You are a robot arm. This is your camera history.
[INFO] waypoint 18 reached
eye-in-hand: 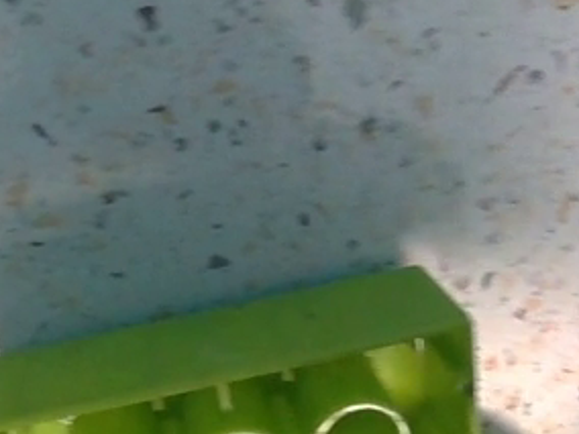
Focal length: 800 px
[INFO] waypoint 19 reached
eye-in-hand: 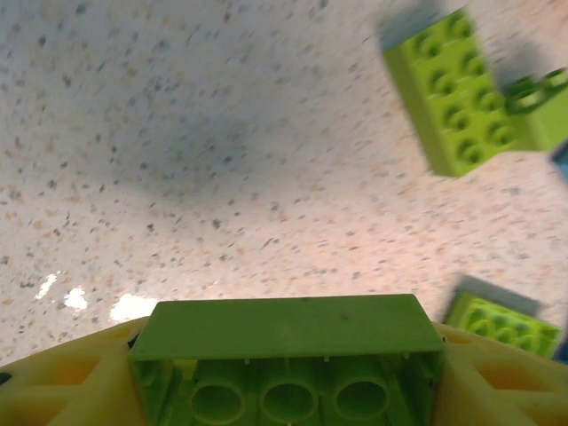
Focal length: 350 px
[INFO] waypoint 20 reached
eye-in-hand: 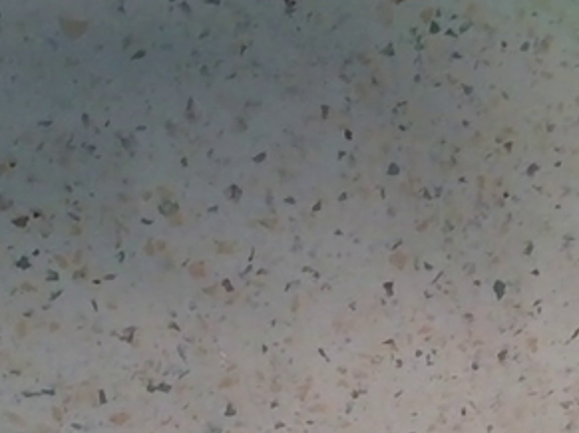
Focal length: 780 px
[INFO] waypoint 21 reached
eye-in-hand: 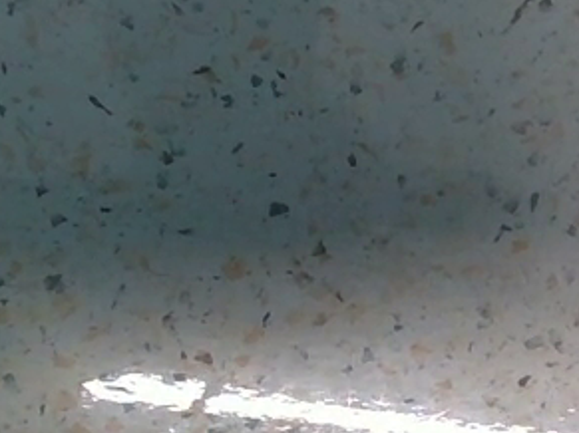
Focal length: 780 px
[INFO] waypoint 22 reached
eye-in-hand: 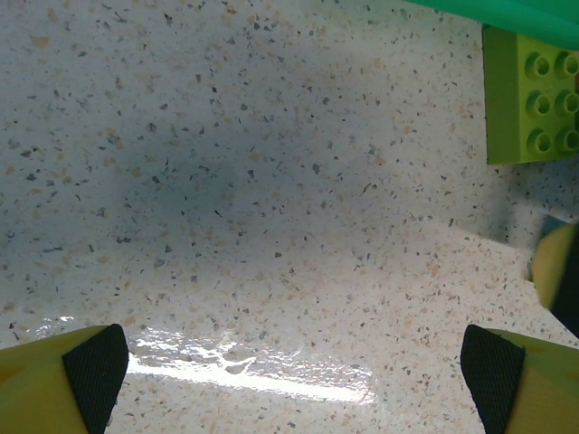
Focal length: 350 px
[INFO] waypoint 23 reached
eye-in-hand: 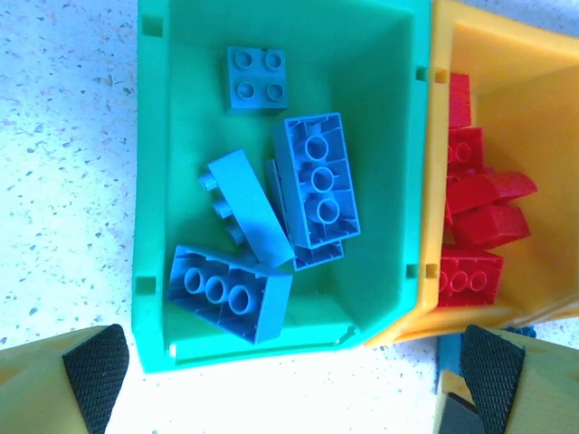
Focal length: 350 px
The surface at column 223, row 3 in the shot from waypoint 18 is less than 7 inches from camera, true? Yes
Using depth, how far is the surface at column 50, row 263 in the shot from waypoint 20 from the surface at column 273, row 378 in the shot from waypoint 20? 2.1 inches
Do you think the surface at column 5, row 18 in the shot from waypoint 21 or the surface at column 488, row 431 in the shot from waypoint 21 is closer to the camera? The surface at column 5, row 18 in the shot from waypoint 21
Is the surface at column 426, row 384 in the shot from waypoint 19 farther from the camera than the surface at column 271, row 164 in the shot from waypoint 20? No
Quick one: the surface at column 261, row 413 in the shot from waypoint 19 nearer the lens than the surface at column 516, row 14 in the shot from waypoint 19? Yes
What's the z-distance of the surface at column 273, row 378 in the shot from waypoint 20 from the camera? 6.6 inches
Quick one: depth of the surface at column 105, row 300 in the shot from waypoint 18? 4.4 inches
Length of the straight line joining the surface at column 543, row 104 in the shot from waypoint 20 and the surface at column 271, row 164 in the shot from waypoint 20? 2.6 inches
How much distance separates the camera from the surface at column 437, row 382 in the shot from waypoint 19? 2.8 inches
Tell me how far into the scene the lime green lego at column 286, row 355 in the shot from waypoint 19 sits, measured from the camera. 2.8 inches
